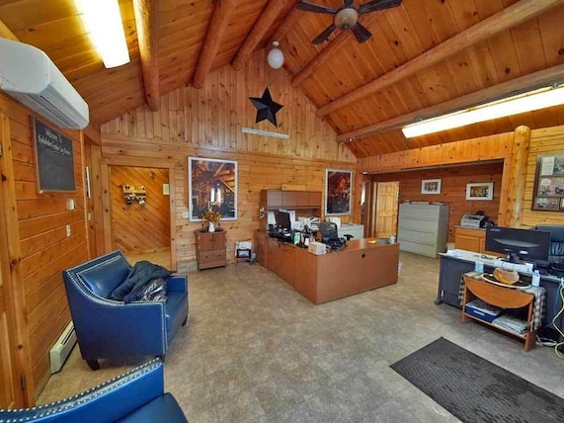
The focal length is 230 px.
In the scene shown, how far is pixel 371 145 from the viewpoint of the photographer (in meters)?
5.95

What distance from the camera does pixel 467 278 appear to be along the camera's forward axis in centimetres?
260

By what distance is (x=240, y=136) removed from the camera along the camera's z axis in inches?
198

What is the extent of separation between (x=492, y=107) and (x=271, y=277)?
453 centimetres

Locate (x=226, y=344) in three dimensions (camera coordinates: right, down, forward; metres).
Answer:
(-0.56, 1.36, 2.35)

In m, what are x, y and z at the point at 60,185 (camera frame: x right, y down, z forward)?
(-2.12, -0.25, 2.23)

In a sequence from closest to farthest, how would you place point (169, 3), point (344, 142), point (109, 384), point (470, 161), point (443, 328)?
point (109, 384) < point (169, 3) < point (443, 328) < point (470, 161) < point (344, 142)

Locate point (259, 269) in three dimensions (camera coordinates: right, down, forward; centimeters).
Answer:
(-46, 119, 469)

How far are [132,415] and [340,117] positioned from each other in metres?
6.01

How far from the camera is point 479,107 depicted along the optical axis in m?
3.60

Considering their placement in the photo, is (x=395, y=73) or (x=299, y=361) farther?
(x=395, y=73)

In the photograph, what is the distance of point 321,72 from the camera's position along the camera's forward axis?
193 inches

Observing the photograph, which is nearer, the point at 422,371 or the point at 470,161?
the point at 422,371

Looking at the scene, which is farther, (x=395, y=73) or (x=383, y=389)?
(x=395, y=73)

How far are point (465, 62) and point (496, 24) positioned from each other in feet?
2.42

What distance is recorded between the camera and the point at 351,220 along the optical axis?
675cm

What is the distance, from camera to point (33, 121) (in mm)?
1820

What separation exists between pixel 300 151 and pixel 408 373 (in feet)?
15.9

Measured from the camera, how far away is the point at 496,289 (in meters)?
2.35

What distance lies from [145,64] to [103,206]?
8.62ft

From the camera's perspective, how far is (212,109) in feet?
15.6

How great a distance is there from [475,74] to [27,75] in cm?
496

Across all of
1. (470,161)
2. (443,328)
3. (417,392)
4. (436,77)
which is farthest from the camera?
(470,161)
